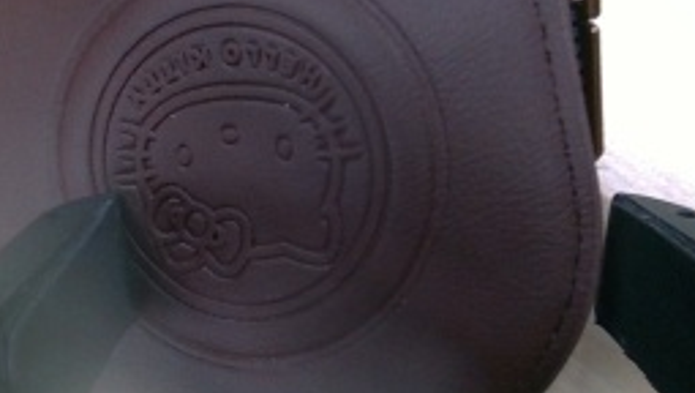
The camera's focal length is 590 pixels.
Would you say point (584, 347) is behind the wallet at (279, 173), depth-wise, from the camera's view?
Yes
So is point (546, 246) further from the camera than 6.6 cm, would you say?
Yes
